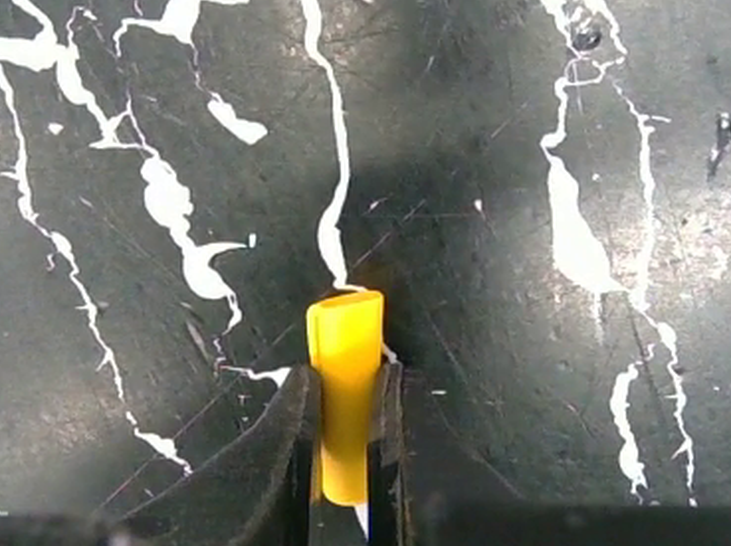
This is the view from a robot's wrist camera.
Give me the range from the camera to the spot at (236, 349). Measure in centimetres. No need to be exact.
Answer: roughly 15 cm
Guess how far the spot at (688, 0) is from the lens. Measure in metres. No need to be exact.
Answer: roughly 0.12 m
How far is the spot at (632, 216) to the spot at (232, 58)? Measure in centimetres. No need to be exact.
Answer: roughly 7 cm
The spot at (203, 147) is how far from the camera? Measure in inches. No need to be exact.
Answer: roughly 5 in
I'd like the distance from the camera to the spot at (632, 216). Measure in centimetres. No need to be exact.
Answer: roughly 14 cm
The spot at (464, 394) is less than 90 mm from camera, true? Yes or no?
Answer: no
